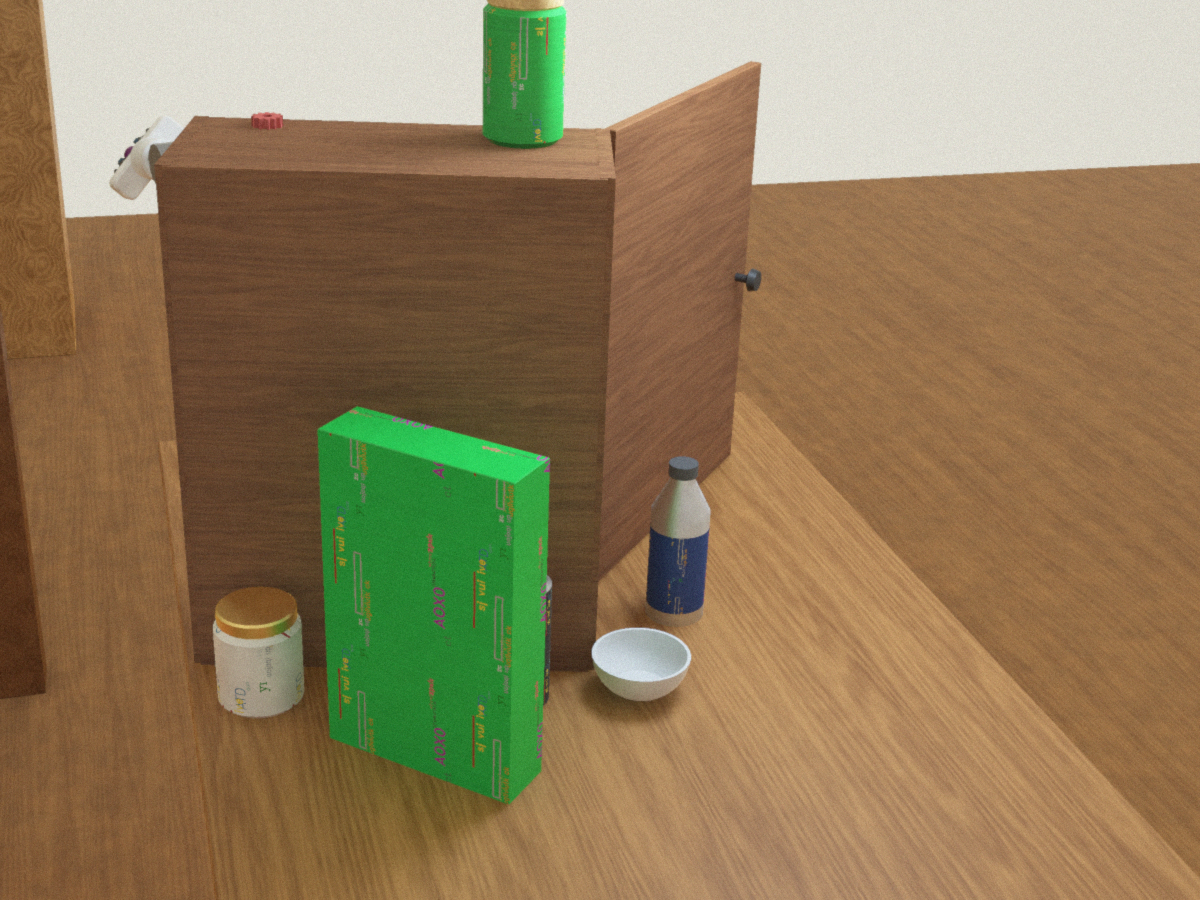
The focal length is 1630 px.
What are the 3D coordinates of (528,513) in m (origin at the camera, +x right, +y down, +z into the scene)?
(-0.058, 0.051, 1.319)

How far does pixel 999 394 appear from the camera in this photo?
471.0 centimetres

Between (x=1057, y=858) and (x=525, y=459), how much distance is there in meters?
0.565

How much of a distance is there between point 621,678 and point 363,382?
1.206ft

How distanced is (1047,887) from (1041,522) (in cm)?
274.0

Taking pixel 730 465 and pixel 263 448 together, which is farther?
pixel 730 465

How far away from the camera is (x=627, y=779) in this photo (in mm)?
1459

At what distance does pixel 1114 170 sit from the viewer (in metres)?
7.016

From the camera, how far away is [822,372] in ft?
15.785

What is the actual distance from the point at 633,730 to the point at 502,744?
0.175m

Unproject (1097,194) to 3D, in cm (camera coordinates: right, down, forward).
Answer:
(203.6, -104.6, 666.4)

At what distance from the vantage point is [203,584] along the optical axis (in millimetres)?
1561

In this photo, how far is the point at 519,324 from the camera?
145.6cm

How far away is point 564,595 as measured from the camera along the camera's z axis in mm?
1576

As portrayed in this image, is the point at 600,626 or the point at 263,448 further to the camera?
the point at 600,626

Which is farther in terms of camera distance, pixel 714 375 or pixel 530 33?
pixel 714 375

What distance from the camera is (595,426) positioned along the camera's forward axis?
150.0cm
